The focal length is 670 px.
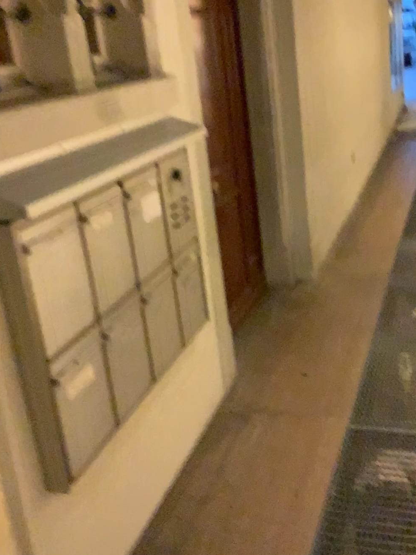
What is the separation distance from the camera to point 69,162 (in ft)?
6.43

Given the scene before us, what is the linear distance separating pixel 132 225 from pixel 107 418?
656mm

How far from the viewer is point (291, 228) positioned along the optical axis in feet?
15.6

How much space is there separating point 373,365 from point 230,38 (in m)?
2.17

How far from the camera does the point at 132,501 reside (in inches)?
97.4

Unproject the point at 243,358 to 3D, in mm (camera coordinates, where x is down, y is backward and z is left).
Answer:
(470, -3905, -207)

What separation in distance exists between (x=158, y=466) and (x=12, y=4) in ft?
5.79

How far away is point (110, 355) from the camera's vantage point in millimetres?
2218

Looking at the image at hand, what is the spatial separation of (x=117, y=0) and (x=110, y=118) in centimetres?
52

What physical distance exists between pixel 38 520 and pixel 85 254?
809 mm

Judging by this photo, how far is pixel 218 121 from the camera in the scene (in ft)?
13.5

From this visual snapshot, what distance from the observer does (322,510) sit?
2.64m

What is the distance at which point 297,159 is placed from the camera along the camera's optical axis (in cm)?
467

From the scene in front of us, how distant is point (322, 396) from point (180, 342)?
0.98 meters

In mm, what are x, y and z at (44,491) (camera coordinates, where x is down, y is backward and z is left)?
(629, -2006, 481)

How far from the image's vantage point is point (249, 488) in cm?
281

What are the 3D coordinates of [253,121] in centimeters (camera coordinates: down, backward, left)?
(-107, -460, -31)

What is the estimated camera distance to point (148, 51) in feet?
9.00
